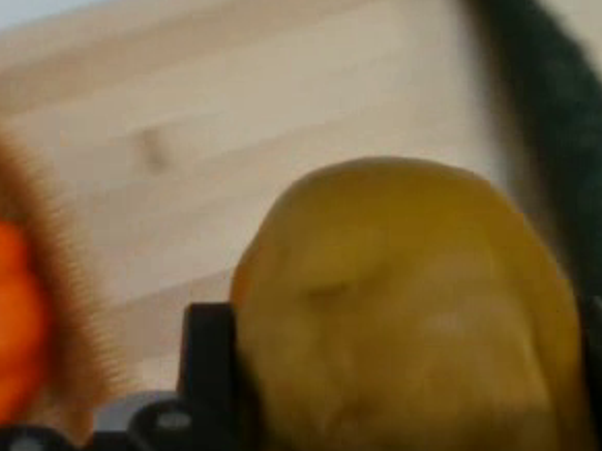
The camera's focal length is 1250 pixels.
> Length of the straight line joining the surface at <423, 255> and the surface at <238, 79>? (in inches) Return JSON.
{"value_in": 13.9}
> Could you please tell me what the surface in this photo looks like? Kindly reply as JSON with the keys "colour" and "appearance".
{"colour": "light beige", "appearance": "wood-like"}
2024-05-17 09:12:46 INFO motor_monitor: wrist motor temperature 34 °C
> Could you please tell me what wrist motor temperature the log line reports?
34 °C
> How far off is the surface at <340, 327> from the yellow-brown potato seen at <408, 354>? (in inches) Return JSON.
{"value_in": 0.4}
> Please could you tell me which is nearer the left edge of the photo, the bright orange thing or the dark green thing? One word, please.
Orange
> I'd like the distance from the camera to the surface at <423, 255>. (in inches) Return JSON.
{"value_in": 6.5}
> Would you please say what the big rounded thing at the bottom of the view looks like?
A yellow-brown, potato-like object
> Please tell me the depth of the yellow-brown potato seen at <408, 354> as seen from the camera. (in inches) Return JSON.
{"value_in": 6.2}
